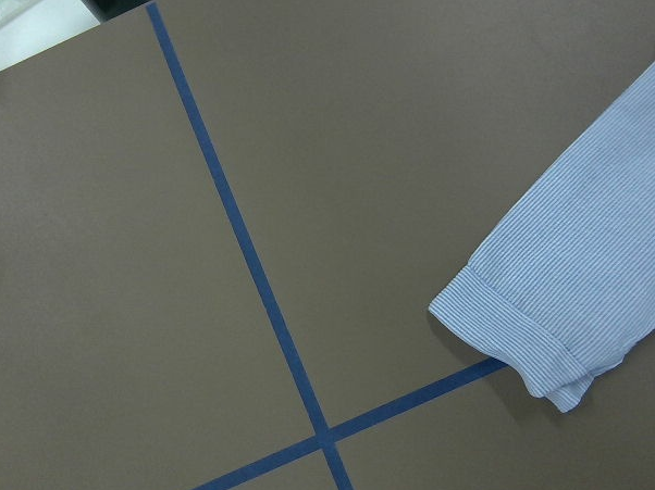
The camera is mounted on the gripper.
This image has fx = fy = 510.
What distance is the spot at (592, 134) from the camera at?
38.3 cm.

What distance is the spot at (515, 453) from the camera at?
34.6 cm.

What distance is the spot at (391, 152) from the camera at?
40.1 cm.

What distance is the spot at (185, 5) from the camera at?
45.0 cm.

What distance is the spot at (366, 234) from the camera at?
38.9 cm.

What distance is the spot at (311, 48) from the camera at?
42.7 cm.

